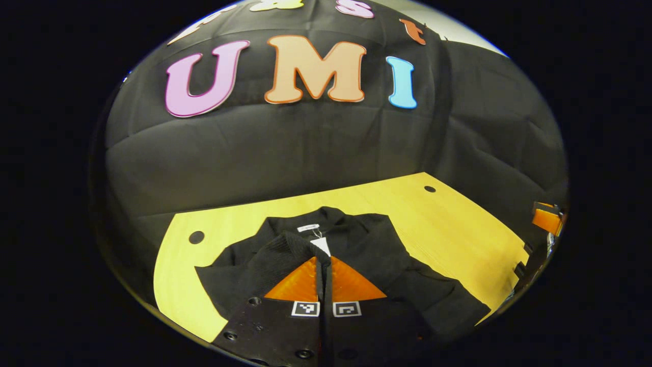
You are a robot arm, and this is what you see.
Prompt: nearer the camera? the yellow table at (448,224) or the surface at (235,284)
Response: surface at (235,284)

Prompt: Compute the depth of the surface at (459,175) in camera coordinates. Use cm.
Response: 60.7

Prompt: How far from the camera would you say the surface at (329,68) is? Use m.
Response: 0.372

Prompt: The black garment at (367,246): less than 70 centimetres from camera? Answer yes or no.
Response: yes

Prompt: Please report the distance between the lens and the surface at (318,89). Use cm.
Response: 40.4

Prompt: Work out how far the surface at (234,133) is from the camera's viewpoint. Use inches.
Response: 15.3

